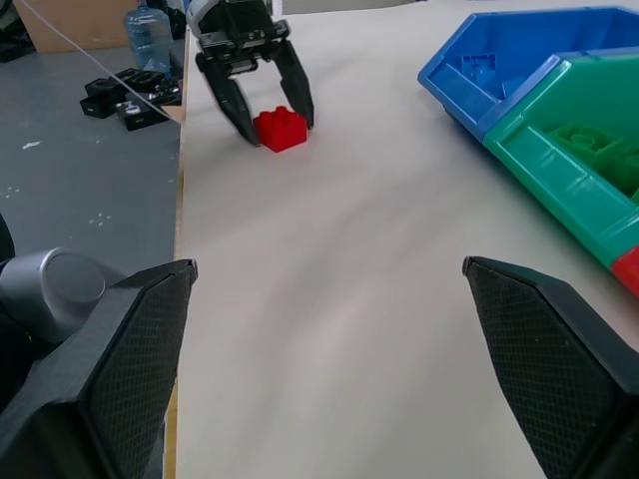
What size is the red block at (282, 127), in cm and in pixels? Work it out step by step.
True span ≈ 3.9 cm
Edge pixels: (258, 136), (304, 119)
Apparent span = sqrt((304 - 258)^2 + (136 - 119)^2) = 49 px
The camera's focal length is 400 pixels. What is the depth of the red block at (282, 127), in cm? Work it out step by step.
Depth = focal length * true span / apparent span = 400 * 3.9 / 49 = 31.8 cm
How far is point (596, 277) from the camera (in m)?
0.20
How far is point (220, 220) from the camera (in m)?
0.25
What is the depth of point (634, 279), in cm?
17.4
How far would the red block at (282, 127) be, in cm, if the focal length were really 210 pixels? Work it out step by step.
Depth = focal length * true span / apparent span = 210 * 3.9 / 49 = 16.7 cm
